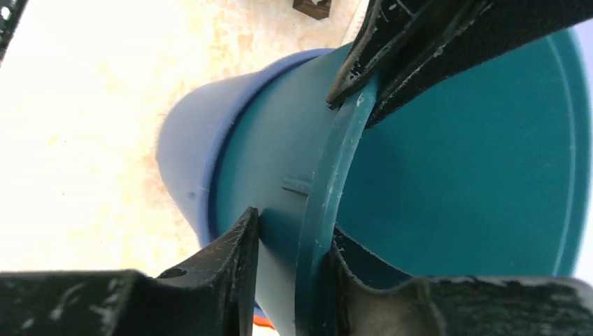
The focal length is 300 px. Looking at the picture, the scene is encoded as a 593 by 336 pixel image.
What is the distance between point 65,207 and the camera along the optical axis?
0.387 metres

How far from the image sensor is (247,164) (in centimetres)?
17.2

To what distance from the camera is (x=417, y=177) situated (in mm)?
269

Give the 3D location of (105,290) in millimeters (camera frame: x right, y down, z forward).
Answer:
(-21, 13, 33)

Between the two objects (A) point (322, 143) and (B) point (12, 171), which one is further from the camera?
(B) point (12, 171)

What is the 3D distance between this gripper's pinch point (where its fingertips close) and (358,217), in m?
0.155

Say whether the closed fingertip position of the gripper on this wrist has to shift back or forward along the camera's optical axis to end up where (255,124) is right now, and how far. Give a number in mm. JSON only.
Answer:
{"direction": "forward", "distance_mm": 32}

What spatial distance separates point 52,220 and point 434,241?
0.448m

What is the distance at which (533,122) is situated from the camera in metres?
0.216

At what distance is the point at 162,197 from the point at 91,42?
222mm

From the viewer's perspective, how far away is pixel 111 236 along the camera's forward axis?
426mm

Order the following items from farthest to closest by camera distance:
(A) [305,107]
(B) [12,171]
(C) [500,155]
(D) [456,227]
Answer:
(B) [12,171]
(D) [456,227]
(C) [500,155]
(A) [305,107]

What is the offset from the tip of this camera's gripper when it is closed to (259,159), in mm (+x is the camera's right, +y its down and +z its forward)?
(-16, -26, 11)

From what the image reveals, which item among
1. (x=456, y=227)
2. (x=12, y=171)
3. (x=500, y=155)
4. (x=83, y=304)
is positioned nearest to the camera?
(x=83, y=304)

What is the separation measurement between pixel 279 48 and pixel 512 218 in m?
0.423

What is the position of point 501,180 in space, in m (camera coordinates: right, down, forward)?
(0.163, 0.008, 0.238)

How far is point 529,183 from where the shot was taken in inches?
9.01

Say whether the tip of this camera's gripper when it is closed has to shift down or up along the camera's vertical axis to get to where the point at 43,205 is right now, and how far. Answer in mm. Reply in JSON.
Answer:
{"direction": "down", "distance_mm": 24}

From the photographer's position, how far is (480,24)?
6.1 cm

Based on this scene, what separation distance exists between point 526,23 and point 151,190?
0.468m

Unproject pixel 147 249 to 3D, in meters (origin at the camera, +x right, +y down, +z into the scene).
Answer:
(-0.228, 0.121, 0.459)

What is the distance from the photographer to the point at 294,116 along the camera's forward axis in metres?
0.144

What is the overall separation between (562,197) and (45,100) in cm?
52.0

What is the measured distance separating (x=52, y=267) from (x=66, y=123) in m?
0.189

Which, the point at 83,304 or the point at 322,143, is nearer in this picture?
the point at 83,304

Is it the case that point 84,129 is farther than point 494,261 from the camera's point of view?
Yes

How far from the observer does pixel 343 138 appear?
0.322 feet
